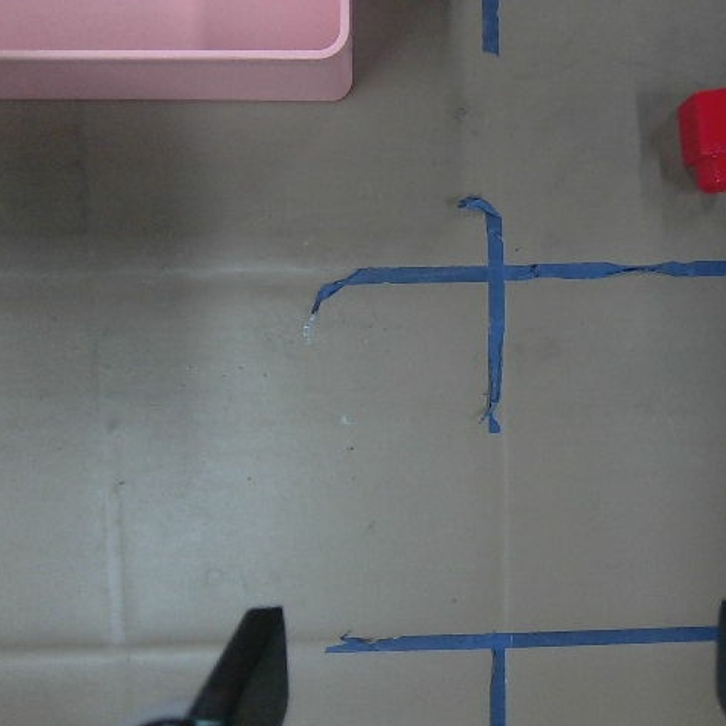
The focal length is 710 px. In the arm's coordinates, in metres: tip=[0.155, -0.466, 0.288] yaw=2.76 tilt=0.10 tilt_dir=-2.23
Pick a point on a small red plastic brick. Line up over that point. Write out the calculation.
Small red plastic brick: at (714, 133)
Spot straight below the gripper: (453, 449)
Error right in the picture: about 0.156 m
Error up in the picture: about 0.186 m
Picture right, in the arm's axes = (cos(yaw), sin(yaw)) = (cos(2.76), sin(2.76)) = (-0.928, 0.372)
Picture up, in the arm's axes = (-sin(yaw), cos(yaw)) = (-0.372, -0.928)
Move = error right * picture right + error up * picture up = 0.156 * (-0.928, 0.372) + 0.186 * (-0.372, -0.928) = (-0.214, -0.115) m
Target = tip + move = (0.155, -0.466) + (-0.214, -0.115) = (-0.059, -0.581) m
Distance to move = sqrt((-0.214)^2 + (-0.115)^2) = 0.243 m
Lined up to begin with (within 0.02 m)? 0.243 >= 0.02, so no
